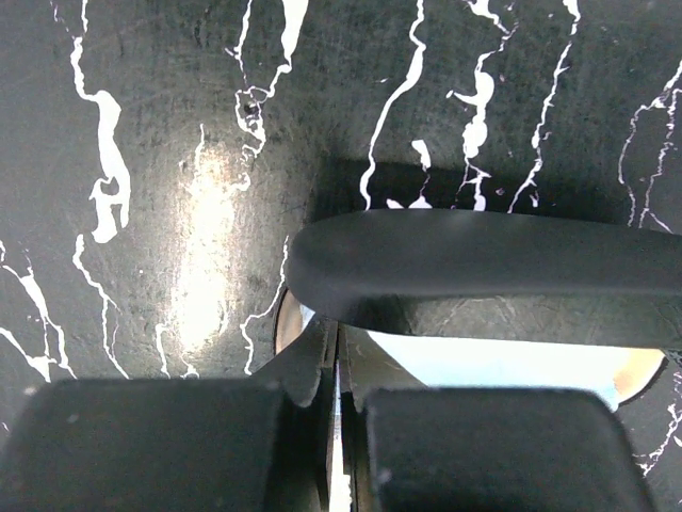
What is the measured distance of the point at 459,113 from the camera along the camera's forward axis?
0.146m

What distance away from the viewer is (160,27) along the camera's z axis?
0.433 ft

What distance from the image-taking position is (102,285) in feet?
0.517

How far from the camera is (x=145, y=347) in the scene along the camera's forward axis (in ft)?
0.547

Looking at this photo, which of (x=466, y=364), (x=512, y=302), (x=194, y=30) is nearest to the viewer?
(x=512, y=302)

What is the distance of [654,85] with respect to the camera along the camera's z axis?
0.484 ft

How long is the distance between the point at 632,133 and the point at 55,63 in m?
0.202

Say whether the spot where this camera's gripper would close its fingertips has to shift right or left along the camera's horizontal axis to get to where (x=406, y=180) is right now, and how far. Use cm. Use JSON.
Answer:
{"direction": "right", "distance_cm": 2.5}

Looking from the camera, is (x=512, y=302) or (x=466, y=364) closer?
(x=512, y=302)

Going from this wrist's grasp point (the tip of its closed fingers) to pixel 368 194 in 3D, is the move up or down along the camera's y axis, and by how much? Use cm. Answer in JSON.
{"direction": "up", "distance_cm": 4.3}

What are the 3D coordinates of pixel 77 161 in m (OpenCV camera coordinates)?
(-0.092, -0.034, 0.143)

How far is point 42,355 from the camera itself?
0.165 metres

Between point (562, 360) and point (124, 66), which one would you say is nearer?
point (124, 66)

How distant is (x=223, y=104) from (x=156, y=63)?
2.4 centimetres

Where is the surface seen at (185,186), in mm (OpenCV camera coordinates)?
(-56, -26, 148)

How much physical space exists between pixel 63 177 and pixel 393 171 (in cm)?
11.7

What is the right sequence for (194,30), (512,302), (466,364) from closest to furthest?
(512,302)
(194,30)
(466,364)

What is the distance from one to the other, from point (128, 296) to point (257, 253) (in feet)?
0.174

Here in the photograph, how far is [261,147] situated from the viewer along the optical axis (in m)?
0.146

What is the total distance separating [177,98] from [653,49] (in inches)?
6.51

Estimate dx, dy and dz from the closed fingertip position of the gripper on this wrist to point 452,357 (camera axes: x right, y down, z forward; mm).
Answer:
(44, 18, 10)

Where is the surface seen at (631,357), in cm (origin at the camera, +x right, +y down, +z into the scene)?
(11.5, 3.9, 16.3)

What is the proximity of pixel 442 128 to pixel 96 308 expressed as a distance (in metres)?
0.147

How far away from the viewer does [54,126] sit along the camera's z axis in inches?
5.47

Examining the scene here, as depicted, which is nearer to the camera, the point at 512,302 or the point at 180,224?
the point at 512,302

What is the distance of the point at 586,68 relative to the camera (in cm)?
14.4

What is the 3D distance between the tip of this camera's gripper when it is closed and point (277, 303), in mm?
28
